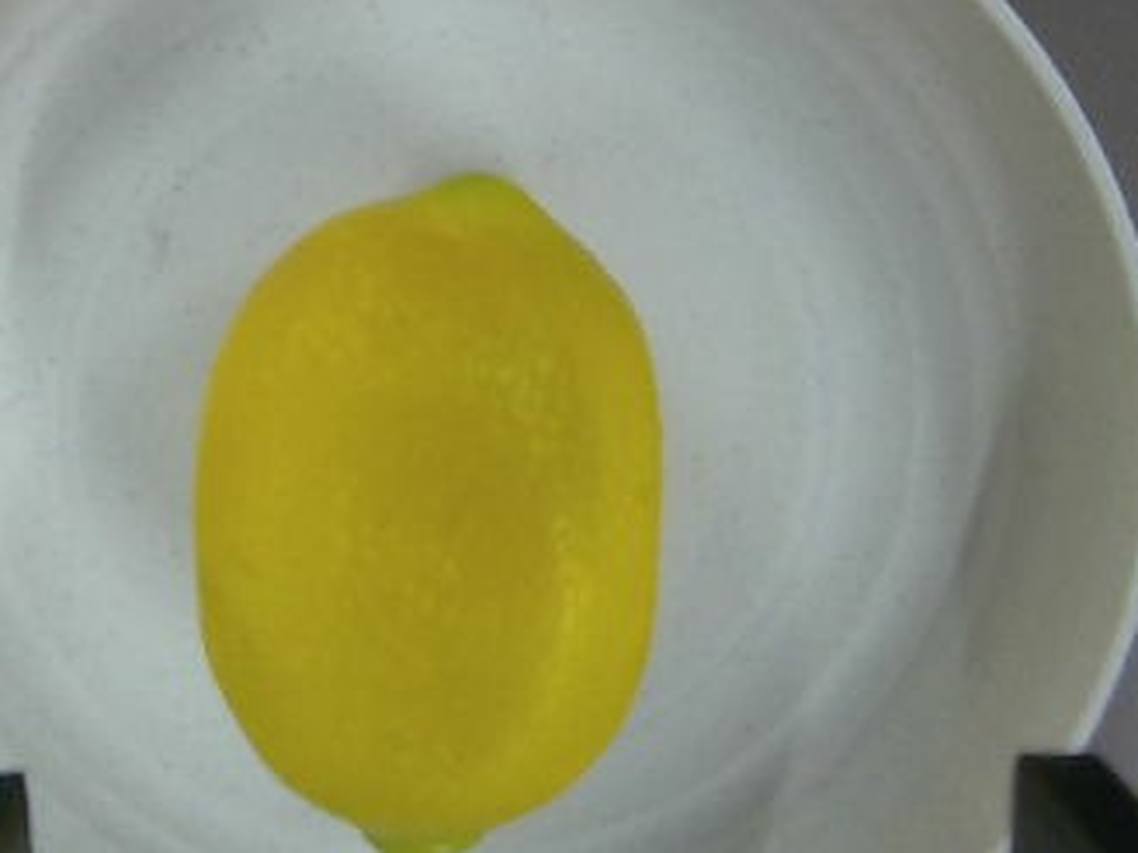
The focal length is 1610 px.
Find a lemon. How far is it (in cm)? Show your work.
Location: (428, 511)
Endpoints: (199, 516), (657, 516)
Apparent size = 657 - 199 = 458 px
Physical size: about 5.7 cm
Depth = focal length * physical size / apparent size = 1610 * 5.7 / 458 = 20.0 cm
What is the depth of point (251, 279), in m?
0.243
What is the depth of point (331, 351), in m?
0.196
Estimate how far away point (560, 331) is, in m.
0.195
